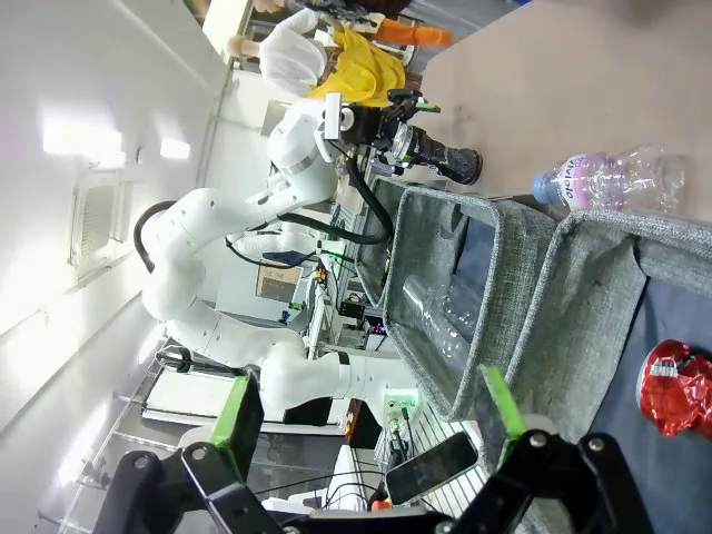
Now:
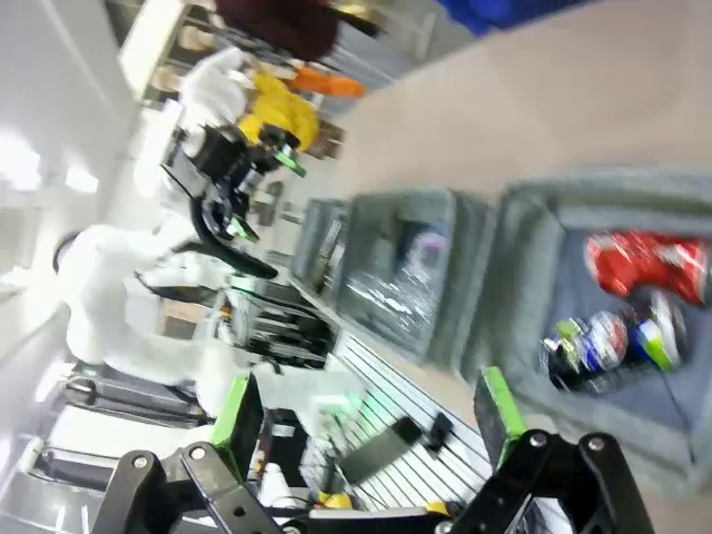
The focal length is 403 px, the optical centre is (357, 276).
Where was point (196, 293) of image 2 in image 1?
[289, 257]
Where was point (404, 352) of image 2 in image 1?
[441, 395]
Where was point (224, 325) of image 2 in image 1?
[319, 286]
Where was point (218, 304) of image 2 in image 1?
[314, 265]
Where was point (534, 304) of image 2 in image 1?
[594, 371]
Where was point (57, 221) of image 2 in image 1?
[150, 193]
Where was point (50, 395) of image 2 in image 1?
[150, 357]
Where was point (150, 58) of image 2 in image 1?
[231, 22]
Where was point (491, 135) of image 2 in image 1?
[562, 114]
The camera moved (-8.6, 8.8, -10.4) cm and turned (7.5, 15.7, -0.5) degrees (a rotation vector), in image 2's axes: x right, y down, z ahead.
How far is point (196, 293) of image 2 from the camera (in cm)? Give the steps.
Match in image 1: (289, 257)
Lens distortion: too large to triangulate
Estimated depth ≈ 248.8 cm
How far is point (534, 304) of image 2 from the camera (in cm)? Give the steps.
Match in image 1: (594, 371)
Lens distortion: too large to triangulate
Estimated depth ≈ 42.0 cm
